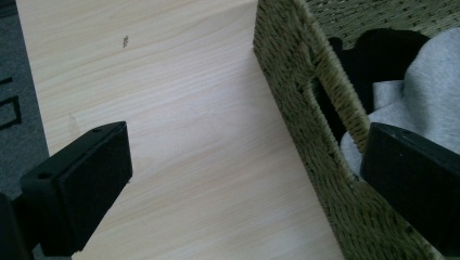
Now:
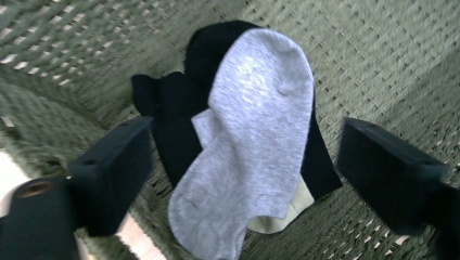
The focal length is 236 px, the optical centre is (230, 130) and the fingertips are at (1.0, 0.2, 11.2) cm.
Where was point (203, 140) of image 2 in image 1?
[380, 101]
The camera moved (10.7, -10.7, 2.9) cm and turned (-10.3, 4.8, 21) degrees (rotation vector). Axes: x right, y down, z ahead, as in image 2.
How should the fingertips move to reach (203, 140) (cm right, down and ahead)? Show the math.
Same point in image 1: (380, 101)
Lens distortion: small
Corrected for the turn = (380, 101) rotated by (10.3, -4.8, -21) degrees = (334, 10)
Disparity in x = 334 − 203 = 131 px
Pixels from centre = 334 − 230 = 104 px
Depth = (focal length × move right − pixels from centre × move ahead) ÷ disparity = (236 × 10.7 − 104 × 2.9) ÷ 131 = (2525.2 − 301.6) ÷ 131 = 2223.6 ÷ 131 = 17.0 cm
Right of the camera = (x − centre x) × depth ÷ focal length = (203 − 230) × 17.0 ÷ 236 = -1.9 cm
Down from the camera = (y − centre y) × depth ÷ focal length = (140 − 130) × 17.0 ÷ 236 = 0.7 cm
From the fingertips = (right, down, depth) − fingertips = (-1.9, 0.7, 17.0) − (1.0, 0.2, 11.2) = (-2.9, 0.5, 5.8) cm
Between the fingers? no
